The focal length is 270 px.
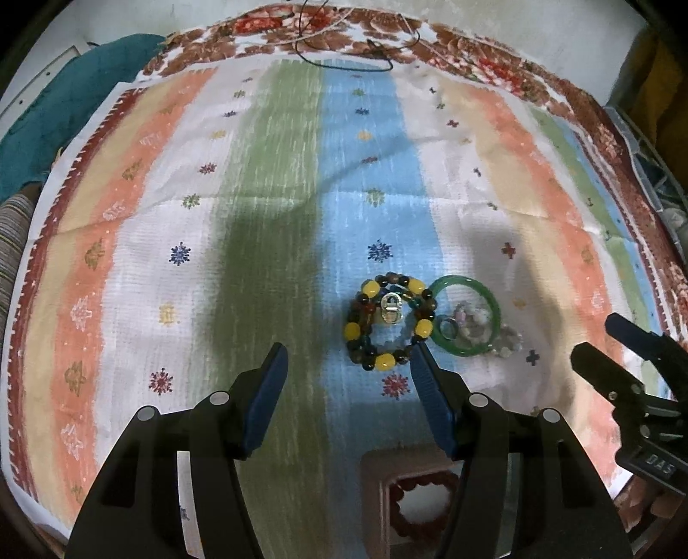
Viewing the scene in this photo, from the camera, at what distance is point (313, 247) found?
228mm

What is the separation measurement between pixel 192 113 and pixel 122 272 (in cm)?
27.0

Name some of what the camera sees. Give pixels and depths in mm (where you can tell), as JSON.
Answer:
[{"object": "metal tin", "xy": [390, 503], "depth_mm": 147}, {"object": "thin black cord", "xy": [344, 56]}, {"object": "striped cloth", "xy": [300, 194], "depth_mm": 248}, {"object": "green bangle", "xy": [466, 321]}, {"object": "teal cloth", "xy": [52, 112]}]

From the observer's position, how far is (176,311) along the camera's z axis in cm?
18.7

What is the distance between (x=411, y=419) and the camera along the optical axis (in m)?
0.181

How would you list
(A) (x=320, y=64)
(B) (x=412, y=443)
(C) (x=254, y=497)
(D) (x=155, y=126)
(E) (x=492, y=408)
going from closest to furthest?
(E) (x=492, y=408) < (C) (x=254, y=497) < (B) (x=412, y=443) < (D) (x=155, y=126) < (A) (x=320, y=64)

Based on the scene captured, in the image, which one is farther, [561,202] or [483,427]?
[561,202]

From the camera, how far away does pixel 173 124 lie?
280mm

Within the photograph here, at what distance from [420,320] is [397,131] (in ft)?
0.839

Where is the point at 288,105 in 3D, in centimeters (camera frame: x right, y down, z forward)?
(-8.5, -25.3, 30.7)

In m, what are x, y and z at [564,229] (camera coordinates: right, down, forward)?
(0.312, -0.079, 0.283)

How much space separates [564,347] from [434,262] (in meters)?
0.183

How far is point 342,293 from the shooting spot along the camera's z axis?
215 mm

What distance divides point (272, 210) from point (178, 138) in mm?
212

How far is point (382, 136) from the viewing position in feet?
0.978

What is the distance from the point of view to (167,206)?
223mm

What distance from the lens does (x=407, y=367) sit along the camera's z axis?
0.647ft

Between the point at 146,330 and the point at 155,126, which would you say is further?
the point at 155,126
